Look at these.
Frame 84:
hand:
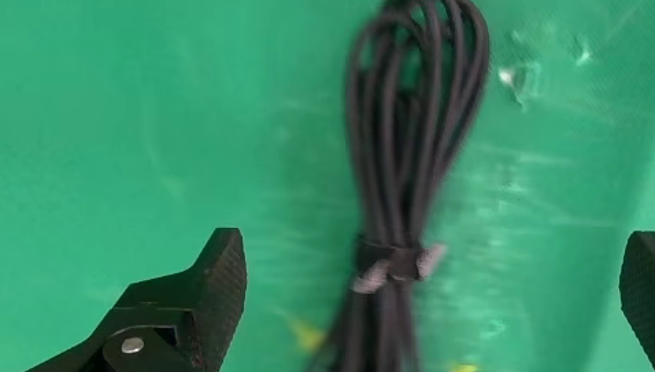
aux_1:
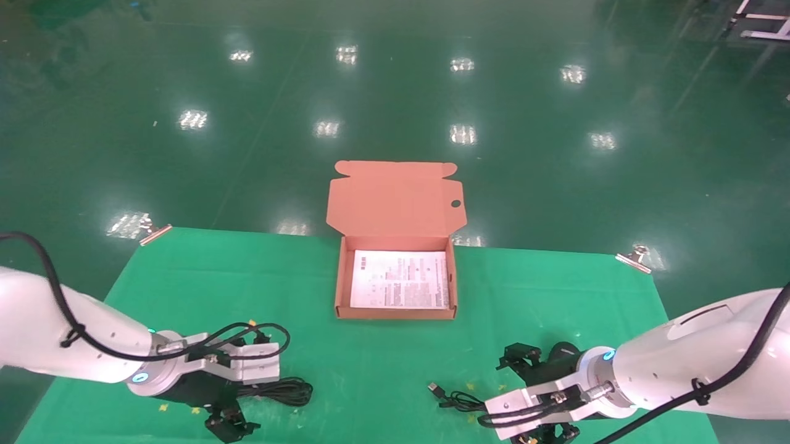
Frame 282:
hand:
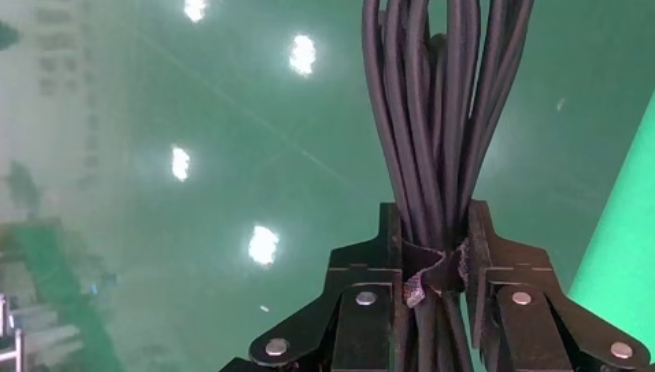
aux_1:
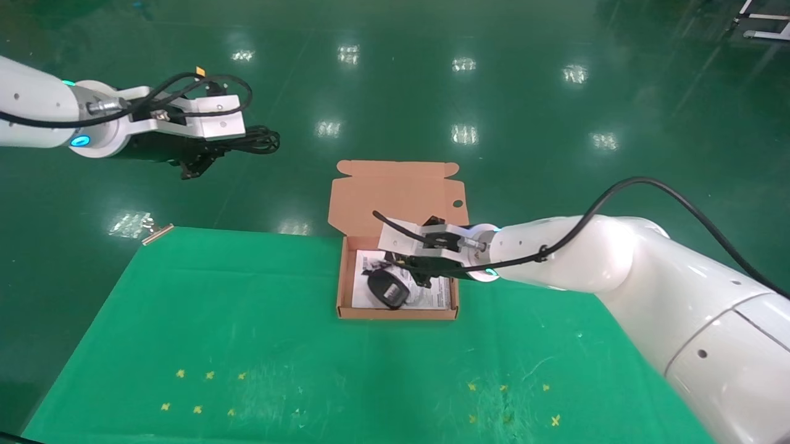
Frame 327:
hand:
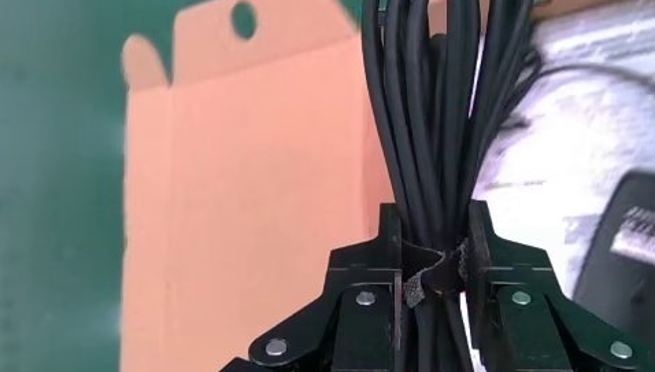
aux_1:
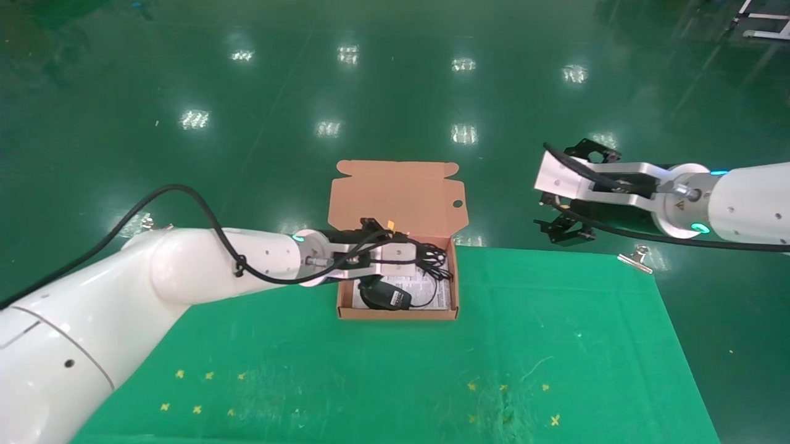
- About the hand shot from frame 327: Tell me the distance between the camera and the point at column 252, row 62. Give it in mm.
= 386
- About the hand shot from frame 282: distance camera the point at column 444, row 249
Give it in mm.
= 156
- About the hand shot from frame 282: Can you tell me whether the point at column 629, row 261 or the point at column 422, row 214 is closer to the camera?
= point at column 422, row 214
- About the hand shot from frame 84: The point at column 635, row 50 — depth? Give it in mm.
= 201
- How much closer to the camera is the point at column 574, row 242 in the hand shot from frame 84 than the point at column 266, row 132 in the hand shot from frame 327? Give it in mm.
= 156
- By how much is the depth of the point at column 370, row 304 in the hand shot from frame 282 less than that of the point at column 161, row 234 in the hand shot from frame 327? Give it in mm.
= 319
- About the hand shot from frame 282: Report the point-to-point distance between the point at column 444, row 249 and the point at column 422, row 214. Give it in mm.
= 11
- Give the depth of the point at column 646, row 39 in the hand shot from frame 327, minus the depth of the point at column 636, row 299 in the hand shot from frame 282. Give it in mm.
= -197
